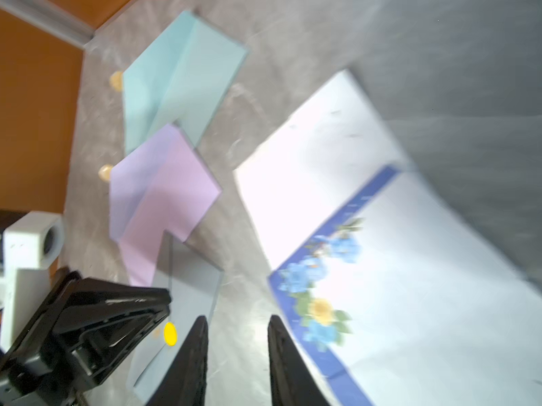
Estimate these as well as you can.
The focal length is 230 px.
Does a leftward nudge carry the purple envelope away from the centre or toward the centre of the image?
away from the centre
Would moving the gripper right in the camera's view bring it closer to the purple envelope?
no
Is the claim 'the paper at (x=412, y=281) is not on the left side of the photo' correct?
yes
